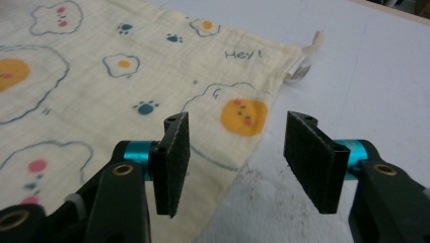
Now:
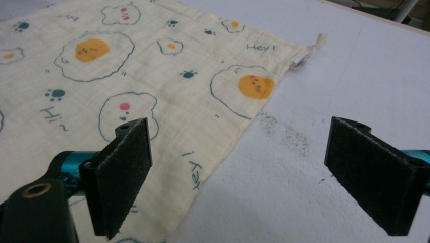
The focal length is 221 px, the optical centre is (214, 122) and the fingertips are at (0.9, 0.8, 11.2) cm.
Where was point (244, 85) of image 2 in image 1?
[228, 117]
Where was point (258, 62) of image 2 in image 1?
[242, 77]
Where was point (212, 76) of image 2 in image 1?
[182, 107]
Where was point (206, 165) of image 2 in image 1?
out of view
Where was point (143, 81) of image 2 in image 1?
[74, 123]
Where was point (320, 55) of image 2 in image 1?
[320, 60]
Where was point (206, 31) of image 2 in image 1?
[170, 37]
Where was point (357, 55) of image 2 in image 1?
[365, 58]
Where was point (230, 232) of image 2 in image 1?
out of view
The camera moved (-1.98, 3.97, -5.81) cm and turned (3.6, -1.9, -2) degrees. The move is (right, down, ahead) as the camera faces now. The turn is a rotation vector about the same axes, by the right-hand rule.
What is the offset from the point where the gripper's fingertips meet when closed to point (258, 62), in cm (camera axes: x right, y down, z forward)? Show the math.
In image 1: (242, 77)
Lens distortion: small
Corrected for the turn = (242, 77) rotated by (-3.6, 1.9, 2) degrees = (250, 92)
Parallax in y = 92 - 62 = 30 px
Pixels from centre = 92 - 122 = -30 px
Depth = (focal length * move down - pixels from centre * move ahead) / parallax = (221 * 3.97 - (-30) * (-5.81)) / 30 = (877.37 - 174.3) / 30 = 703.07 / 30 = 23.4 cm
Right of the camera = (x - centre x) * depth / focal length = (258 - 214) * 23.4 / 221 = 4.7 cm
Down from the camera = (y - centre y) * depth / focal length = (62 - 122) * 23.4 / 221 = -6.4 cm
Offset = (right, down, depth) - fingertips = (4.7, -6.4, 23.4) - (0.9, 0.8, 11.2) = (3.8, -7.2, 12.2) cm
Would closing now pinch that exact spot? no
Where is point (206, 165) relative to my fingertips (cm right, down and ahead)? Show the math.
In image 1: out of view, so can't triangulate
Depth by eye ≈ 15.7 cm
Right of the camera = (x - centre x) * depth / focal length = (206 - 214) * 15.7 / 221 = -0.6 cm
Down from the camera = (y - centre y) * depth / focal length = (165 - 122) * 15.7 / 221 = 3.1 cm
Offset = (right, down, depth) - fingertips = (-0.6, 3.1, 15.7) - (0.9, 0.8, 11.2) = (-1.5, 2.3, 4.5) cm
Would closing now pinch that exact spot? no
